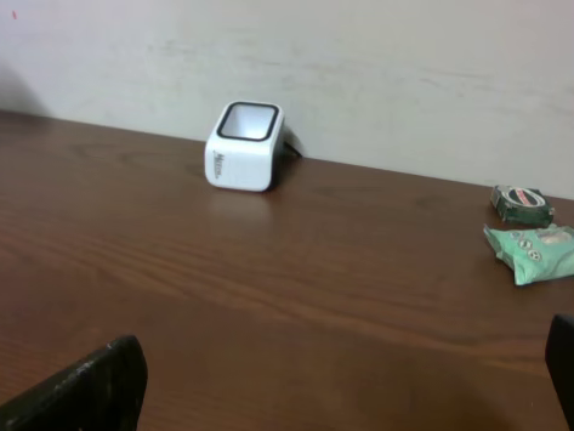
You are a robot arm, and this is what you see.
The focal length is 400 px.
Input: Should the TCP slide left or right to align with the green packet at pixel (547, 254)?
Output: right
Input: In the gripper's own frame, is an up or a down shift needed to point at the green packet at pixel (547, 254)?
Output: down
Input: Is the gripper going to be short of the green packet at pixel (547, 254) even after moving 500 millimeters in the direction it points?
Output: no
